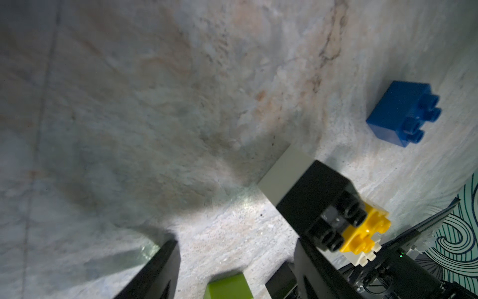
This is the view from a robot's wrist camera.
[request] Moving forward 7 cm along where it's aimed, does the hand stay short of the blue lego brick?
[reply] No
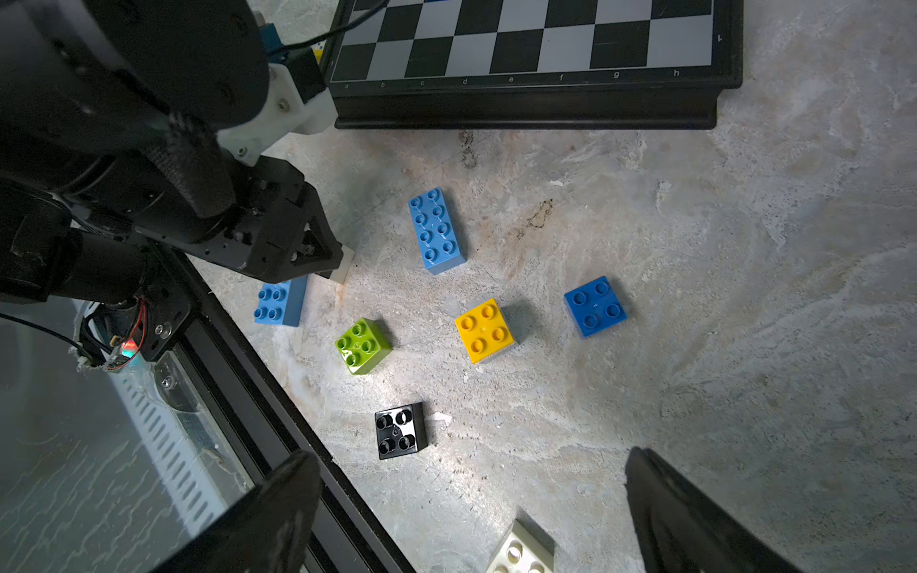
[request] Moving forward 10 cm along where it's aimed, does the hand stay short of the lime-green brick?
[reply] Yes
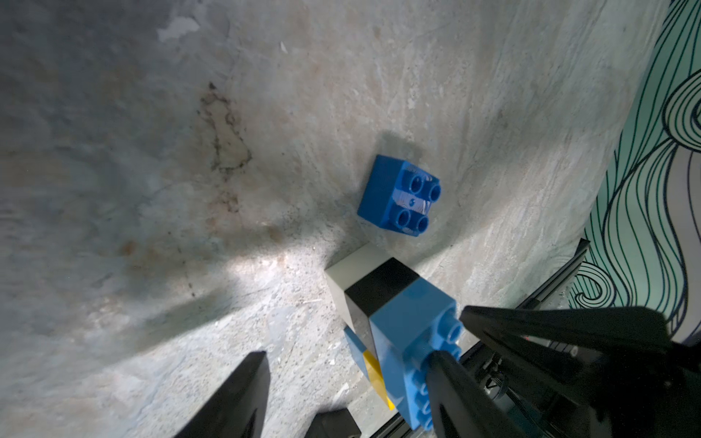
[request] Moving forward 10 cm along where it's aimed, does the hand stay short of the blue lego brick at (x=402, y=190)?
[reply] No
